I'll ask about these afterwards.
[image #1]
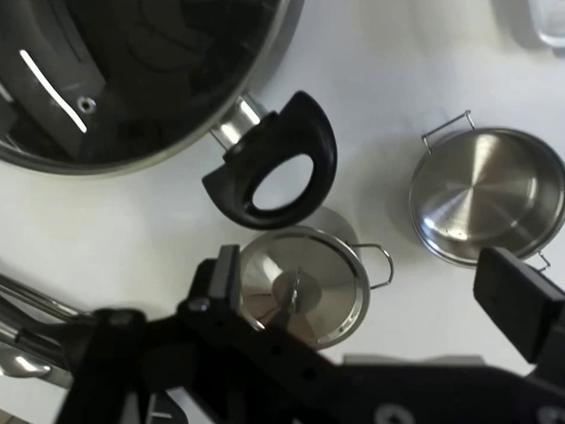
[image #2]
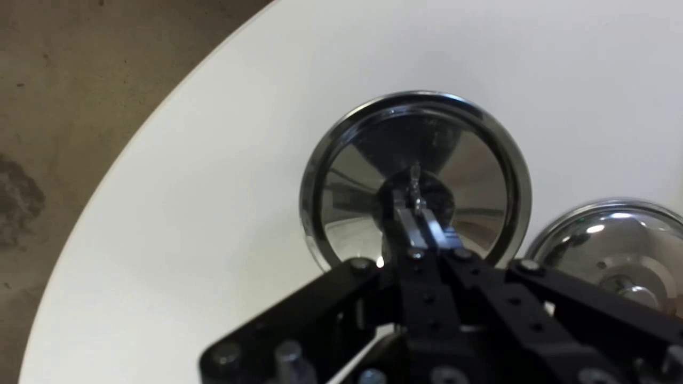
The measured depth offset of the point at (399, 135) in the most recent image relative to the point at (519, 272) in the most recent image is 6.4 cm.
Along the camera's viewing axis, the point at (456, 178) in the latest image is 18.6 cm out.
